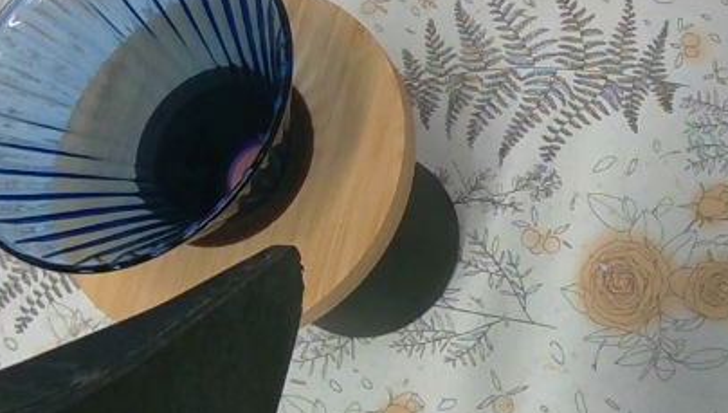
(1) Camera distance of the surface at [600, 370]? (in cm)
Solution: 33cm
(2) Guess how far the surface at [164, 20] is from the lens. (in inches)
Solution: 10in
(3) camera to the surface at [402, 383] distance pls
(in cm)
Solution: 37cm
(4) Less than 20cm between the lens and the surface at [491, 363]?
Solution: nope
